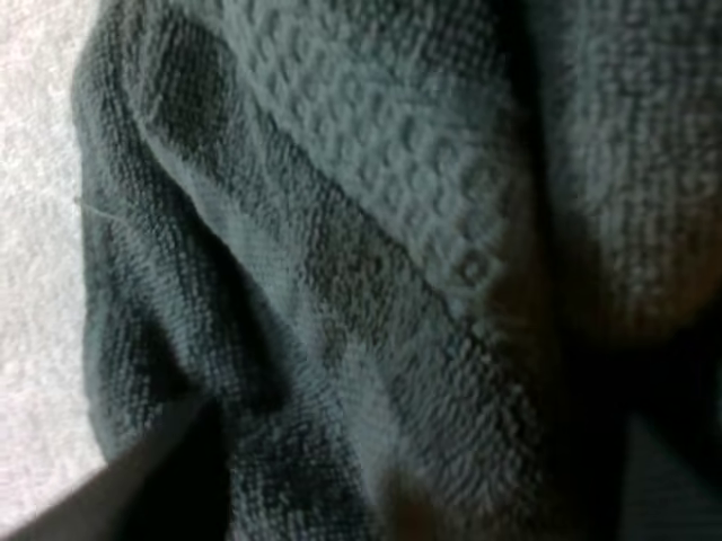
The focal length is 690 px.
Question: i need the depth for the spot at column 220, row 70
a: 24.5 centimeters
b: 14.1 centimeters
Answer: b

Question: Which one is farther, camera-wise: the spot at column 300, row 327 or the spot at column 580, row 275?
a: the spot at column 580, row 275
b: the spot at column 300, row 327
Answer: b

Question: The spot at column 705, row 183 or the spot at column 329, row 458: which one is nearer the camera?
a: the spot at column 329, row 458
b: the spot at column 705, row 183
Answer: b

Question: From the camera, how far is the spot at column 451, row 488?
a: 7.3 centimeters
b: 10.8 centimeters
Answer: b

